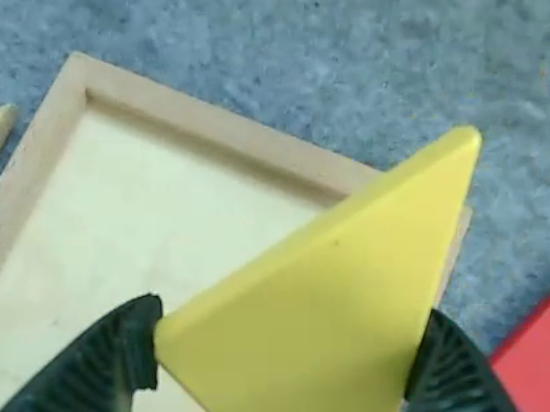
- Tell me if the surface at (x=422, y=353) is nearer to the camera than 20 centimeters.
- Yes.
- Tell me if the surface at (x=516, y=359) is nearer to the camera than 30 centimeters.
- Yes.
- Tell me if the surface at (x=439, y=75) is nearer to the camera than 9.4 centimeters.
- No.
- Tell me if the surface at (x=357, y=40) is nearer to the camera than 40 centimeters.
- Yes.
